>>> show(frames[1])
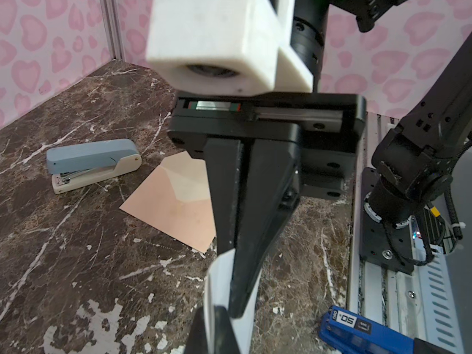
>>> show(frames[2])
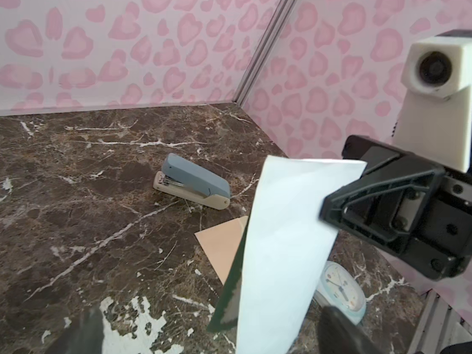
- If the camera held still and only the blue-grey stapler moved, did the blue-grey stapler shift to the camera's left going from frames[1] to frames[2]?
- no
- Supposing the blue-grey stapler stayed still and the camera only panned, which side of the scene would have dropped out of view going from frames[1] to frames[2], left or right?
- right
